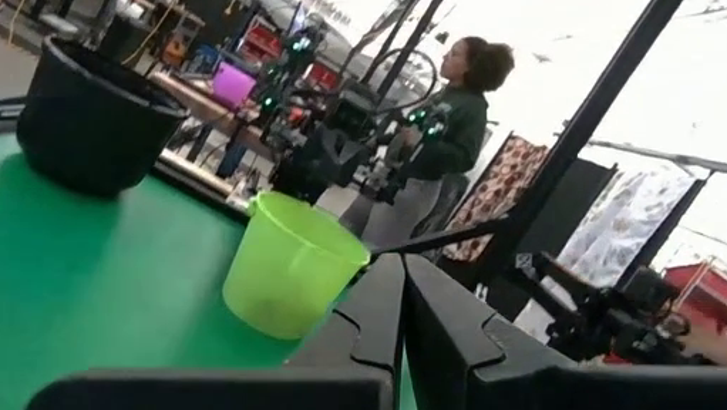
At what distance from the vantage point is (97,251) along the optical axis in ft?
1.50

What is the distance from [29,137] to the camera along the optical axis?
508mm

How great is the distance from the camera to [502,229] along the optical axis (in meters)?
0.79

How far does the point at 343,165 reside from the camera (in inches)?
22.97

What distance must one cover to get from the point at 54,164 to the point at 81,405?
1.908 ft

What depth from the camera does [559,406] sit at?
0.129ft

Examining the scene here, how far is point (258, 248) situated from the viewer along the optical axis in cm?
48.0

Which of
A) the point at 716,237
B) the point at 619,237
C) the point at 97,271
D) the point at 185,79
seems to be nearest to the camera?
the point at 97,271

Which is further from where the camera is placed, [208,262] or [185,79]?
[185,79]

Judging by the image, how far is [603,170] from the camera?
3.31 m

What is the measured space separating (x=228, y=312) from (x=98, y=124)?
25.1 cm

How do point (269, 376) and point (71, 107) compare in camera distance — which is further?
point (71, 107)

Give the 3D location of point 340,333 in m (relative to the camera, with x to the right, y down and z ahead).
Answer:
(-0.003, 0.019, 0.068)

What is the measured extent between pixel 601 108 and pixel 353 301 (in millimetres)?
793

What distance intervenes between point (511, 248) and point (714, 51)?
11.486 feet

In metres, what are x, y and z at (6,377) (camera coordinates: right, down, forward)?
(-0.220, 0.107, 0.283)

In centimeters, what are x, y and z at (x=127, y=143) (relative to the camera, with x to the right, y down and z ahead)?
(-27.5, -7.2, 53.2)

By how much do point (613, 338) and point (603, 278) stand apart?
2.06 m

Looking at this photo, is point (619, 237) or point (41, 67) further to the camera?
point (619, 237)

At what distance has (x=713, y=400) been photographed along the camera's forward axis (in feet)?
0.12

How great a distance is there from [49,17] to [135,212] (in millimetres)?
5576

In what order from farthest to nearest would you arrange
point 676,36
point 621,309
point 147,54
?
1. point 147,54
2. point 676,36
3. point 621,309

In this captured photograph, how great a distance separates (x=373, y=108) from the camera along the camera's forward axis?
62.8 cm
